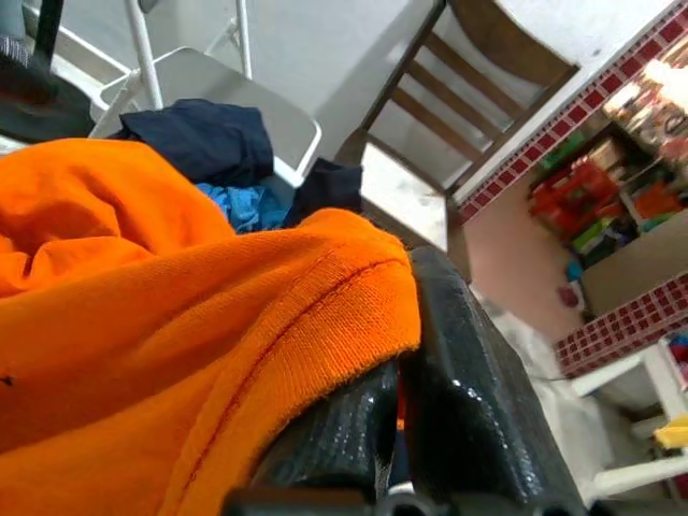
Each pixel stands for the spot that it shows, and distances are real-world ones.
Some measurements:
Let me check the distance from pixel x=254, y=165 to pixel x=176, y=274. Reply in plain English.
The vector from pixel x=254, y=165 to pixel x=176, y=274 has a length of 39.6 centimetres.

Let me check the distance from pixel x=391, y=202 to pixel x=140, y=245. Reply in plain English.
The vector from pixel x=391, y=202 to pixel x=140, y=245 has a length of 79.6 centimetres.

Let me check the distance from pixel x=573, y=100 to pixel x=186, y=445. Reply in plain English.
The vector from pixel x=573, y=100 to pixel x=186, y=445 has a length of 135.0 centimetres.

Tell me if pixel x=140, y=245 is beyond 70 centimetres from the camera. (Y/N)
N

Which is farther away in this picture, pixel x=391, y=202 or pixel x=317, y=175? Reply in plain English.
Between pixel x=391, y=202 and pixel x=317, y=175, the object deeper in the scene is pixel x=391, y=202.

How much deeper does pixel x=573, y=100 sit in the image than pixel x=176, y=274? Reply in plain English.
The offset in depth of pixel x=573, y=100 relative to pixel x=176, y=274 is 108.3 centimetres.

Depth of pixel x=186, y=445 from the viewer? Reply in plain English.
Looking through the camera, pixel x=186, y=445 is about 7.1 centimetres away.

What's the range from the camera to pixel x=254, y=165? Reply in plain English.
Looking through the camera, pixel x=254, y=165 is about 46.6 centimetres away.

